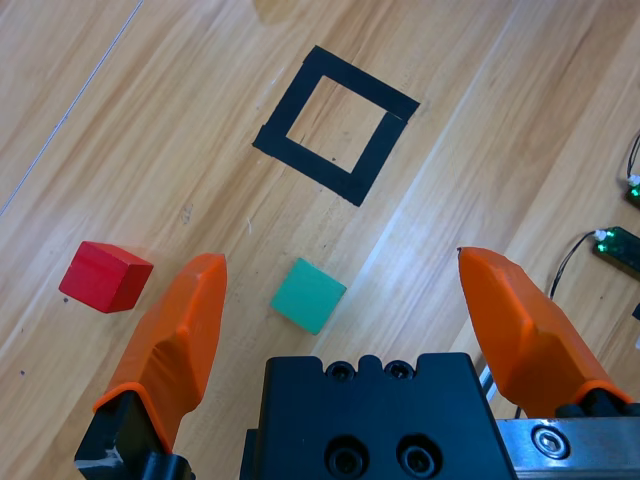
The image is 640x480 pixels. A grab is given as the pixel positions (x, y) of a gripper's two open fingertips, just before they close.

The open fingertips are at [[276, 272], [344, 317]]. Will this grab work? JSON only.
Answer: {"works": true}

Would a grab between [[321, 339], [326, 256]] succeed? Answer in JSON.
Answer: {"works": true}

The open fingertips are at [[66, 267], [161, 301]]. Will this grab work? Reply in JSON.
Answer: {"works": true}

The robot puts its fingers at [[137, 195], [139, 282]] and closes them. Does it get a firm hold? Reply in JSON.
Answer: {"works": false, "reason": "finger_hits_object"}

